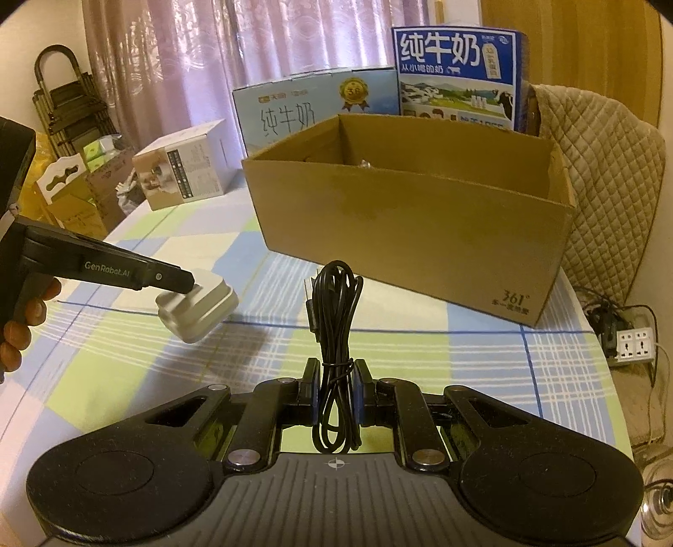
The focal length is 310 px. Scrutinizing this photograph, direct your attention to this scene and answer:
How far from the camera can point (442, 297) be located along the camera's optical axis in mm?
297

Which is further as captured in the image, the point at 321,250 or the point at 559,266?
the point at 321,250

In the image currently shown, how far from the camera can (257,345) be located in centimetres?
29.0

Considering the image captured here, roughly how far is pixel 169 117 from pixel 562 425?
188.8 centimetres

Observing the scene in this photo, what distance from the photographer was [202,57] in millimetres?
1102

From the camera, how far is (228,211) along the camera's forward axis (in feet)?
1.688

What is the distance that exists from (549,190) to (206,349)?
445 millimetres

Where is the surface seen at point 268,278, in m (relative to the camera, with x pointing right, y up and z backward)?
(-0.079, 0.015, -0.361)

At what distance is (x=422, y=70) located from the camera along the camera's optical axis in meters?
0.414

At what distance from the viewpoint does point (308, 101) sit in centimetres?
44.0

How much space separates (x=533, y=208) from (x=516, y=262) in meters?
0.052

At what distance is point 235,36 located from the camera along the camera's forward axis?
3.319 ft

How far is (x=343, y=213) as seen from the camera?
0.293m

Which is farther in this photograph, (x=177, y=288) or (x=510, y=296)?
(x=510, y=296)

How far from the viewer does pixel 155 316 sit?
0.339 m

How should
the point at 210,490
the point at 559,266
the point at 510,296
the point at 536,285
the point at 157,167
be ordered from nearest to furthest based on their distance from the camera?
the point at 210,490 → the point at 559,266 → the point at 536,285 → the point at 510,296 → the point at 157,167

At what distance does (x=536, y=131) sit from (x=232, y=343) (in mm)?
608

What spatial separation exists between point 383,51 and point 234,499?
1.456 m

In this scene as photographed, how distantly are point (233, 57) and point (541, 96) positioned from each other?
129.7 cm

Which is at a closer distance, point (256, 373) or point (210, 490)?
point (210, 490)

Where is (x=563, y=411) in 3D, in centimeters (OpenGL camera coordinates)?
(18.3, -9.6, -19.1)

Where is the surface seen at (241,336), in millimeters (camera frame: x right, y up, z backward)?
(-94, -45, -301)

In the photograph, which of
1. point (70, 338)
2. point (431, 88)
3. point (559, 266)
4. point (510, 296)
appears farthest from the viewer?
point (431, 88)
